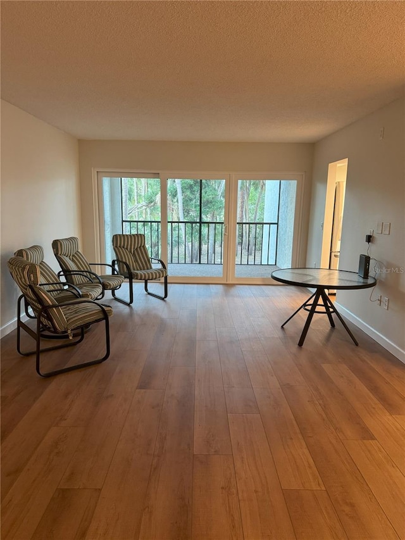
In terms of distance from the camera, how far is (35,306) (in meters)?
2.71

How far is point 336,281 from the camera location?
10.3 feet

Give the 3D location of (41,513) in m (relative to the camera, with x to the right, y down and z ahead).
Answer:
(-0.72, 1.08, 1.43)

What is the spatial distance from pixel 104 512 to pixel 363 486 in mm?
1249

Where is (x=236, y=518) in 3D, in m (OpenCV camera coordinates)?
(0.15, 1.10, 1.42)

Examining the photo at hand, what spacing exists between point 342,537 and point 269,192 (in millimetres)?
5396

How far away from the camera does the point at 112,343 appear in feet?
10.5

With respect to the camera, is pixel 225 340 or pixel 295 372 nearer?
pixel 295 372

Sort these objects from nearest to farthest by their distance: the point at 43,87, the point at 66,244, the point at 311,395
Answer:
the point at 311,395 → the point at 43,87 → the point at 66,244

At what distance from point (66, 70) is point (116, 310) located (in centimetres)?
273

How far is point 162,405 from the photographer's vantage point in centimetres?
221

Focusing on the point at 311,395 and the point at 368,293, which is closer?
the point at 311,395

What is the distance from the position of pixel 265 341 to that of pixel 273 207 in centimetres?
357

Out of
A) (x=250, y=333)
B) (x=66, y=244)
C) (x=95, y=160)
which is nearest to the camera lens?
(x=250, y=333)

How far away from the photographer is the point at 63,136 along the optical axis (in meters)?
4.68

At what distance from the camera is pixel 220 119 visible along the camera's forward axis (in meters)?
3.78

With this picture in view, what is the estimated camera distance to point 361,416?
2123 mm

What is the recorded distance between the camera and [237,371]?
268 cm

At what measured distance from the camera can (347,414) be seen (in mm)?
2133

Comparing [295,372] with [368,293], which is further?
[368,293]

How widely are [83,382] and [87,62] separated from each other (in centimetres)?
236

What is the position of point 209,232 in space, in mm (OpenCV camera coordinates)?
(125, -715, 6039)

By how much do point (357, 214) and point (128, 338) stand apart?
9.74 ft
